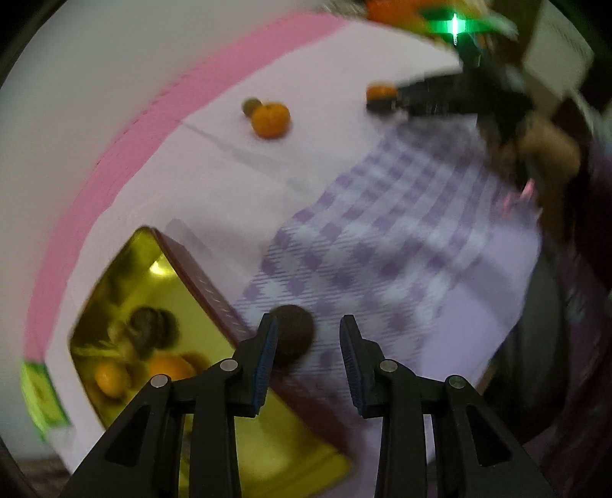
Is the spot at (337, 367) less than 9 cm away from where the picture was taken?
No.
Please report the distance between the lens and the gold tin at (161, 268). Give it in cm.
19.0 cm.
Depth comparison between the spot at (423, 80) and the spot at (187, 72): which is farther?
The spot at (187, 72).
i need the depth for the cloth at (383, 238)
Give it in cm.
15.5 cm.
How far away does the spot at (240, 377) sit from the point where this was shot (cm)?
7.1 cm.
